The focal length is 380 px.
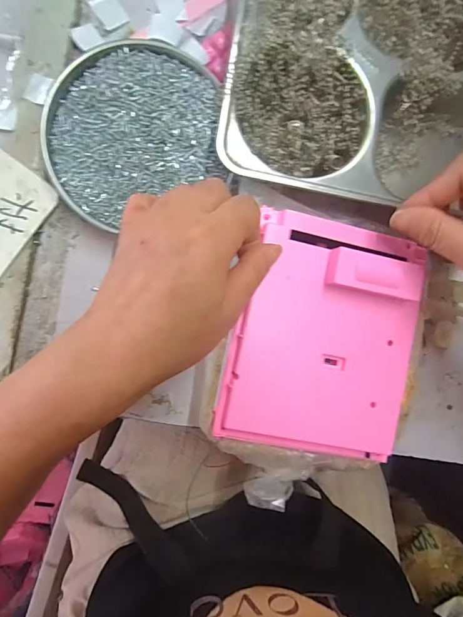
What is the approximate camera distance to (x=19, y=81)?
0.886ft

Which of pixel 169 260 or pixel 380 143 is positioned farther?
pixel 380 143

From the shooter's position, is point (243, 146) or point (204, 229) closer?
point (204, 229)

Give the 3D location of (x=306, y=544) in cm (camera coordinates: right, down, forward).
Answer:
(6.4, 20.1, 32.0)

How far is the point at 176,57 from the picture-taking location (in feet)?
0.893

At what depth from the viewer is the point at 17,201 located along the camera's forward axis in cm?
27.1

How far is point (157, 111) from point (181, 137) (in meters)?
0.025

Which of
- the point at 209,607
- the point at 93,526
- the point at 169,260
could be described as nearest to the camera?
the point at 169,260

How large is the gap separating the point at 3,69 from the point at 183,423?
29.2 centimetres

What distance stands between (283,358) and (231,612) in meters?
0.149

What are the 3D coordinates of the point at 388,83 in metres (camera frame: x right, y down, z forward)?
(0.115, -0.165, 0.275)

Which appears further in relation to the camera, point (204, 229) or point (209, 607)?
point (209, 607)

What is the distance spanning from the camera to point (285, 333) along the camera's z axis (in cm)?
25.4

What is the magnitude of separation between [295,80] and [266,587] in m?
0.333

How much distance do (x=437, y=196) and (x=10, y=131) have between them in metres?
0.291

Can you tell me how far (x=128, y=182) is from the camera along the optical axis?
0.280 metres

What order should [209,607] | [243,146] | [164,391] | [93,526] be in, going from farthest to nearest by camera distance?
[93,526] > [164,391] > [243,146] > [209,607]

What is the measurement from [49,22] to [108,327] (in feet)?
0.799

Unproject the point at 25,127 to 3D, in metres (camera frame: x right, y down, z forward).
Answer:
(-0.149, -0.131, 0.272)

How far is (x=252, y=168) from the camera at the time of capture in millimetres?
263

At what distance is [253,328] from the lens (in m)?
0.250

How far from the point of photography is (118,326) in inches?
7.35

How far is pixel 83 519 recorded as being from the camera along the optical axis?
397mm
